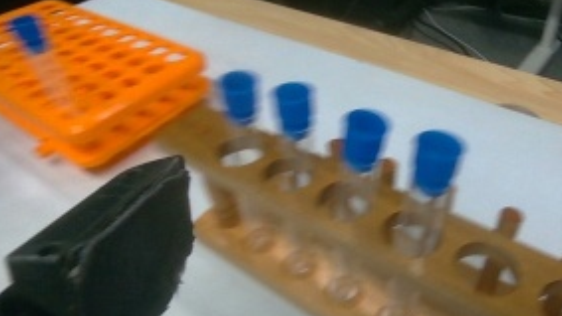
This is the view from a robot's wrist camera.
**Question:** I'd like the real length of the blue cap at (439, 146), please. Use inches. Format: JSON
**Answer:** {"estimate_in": 0.8}

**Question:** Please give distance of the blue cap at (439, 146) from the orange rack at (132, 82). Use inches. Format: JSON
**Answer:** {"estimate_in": 11.0}

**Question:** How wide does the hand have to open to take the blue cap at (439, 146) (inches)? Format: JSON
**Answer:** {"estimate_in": 0.5}

